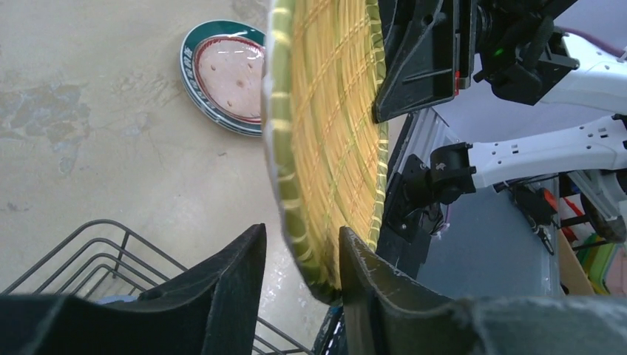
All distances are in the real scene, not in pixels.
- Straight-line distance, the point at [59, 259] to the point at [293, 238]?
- My estimate is 336 mm.
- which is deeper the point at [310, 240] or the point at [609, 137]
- The point at [609, 137].
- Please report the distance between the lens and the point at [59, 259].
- It's about 317 mm away.
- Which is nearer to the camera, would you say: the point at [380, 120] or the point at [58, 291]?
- The point at [380, 120] is in front.
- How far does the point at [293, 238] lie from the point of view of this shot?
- Roughly 102 mm from the viewpoint.
